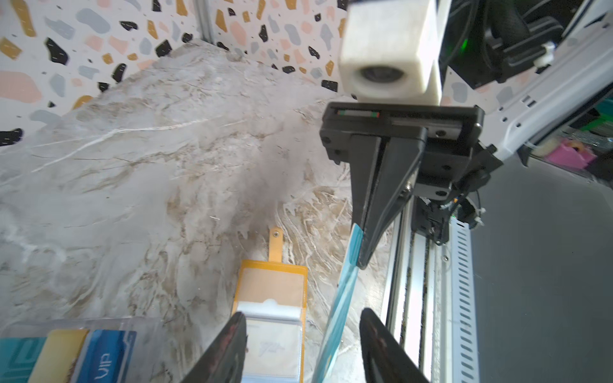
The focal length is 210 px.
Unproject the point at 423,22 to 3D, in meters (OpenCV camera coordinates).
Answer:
(0.040, -0.056, 0.072)

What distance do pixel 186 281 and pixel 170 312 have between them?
40mm

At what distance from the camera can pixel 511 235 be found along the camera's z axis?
0.453 metres

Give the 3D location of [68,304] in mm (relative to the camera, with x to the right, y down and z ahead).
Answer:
(-309, 126, 284)

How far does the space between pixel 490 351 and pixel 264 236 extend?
390mm

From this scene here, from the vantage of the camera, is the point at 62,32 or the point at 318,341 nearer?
the point at 318,341

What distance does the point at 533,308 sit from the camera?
1.234 ft

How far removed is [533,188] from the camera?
0.541m

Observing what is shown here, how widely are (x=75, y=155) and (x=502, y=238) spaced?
2.775 feet

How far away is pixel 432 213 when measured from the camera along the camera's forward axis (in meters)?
0.438

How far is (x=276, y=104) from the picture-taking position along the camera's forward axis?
22.27 inches

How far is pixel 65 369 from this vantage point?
0.217 metres

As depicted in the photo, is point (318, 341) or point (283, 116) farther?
point (283, 116)

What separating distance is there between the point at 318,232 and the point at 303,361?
181 mm

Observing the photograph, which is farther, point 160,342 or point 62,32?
point 62,32

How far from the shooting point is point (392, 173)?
137 mm

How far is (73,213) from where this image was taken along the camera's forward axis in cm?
34.4
